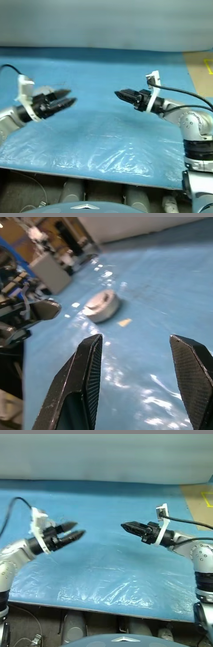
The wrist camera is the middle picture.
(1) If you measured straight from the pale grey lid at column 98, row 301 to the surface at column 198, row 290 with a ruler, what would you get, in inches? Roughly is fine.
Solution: Around 9 inches
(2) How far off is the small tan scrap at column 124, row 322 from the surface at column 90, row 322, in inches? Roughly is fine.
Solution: Around 5 inches
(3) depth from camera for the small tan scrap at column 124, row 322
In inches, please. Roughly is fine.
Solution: Around 14 inches
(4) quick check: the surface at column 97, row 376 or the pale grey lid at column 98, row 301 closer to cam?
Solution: The surface at column 97, row 376
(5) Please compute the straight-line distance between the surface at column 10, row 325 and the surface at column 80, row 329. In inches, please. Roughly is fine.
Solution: Around 9 inches
